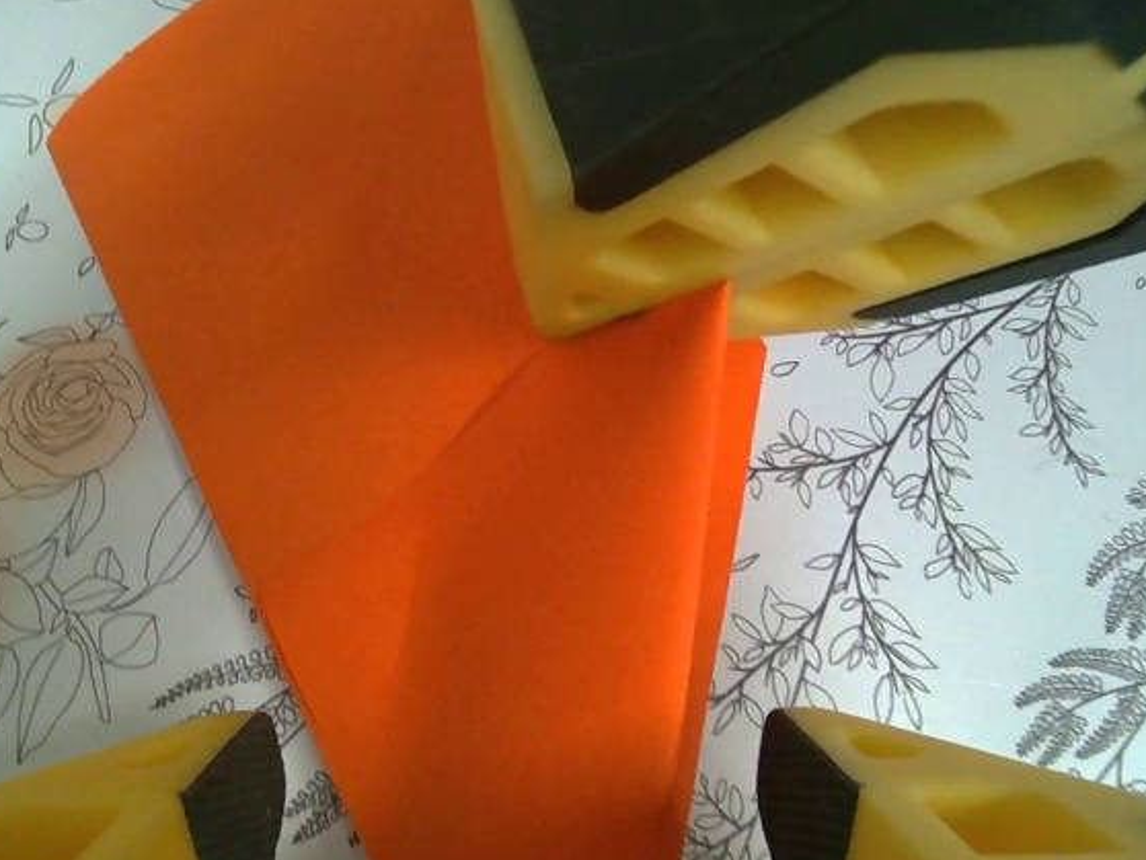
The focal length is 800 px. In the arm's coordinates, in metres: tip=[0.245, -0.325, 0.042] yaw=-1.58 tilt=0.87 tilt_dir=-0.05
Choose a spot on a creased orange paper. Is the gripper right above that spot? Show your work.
Creased orange paper: pixel (456, 579)
Going straight down, the gripper lands at: (514, 754)
Gap right in the picture ~ -0.007 m
Gap up in the picture ~ 0.025 m
Picture right, in the arm's axes = (cos(yaw), sin(yaw)) = (cos(-1.58), sin(-1.58)) = (-0.009, -1.000)
Picture up, in the arm's axes = (-sin(yaw), cos(yaw)) = (1.000, -0.009)
Move = gap right * picture right + gap up * picture up = -0.007 * (-0.009, -1.000) + 0.025 * (1.000, -0.009) = (0.025, 0.007) m
New position = tip + move = (0.245, -0.325) + (0.025, 0.007) = (0.270, -0.318) m
Distance to move = sqrt(0.025**2 + 0.007**2) = 0.026 m
Lined up (within 0.02 m)? 0.026 >= 0.02, so no
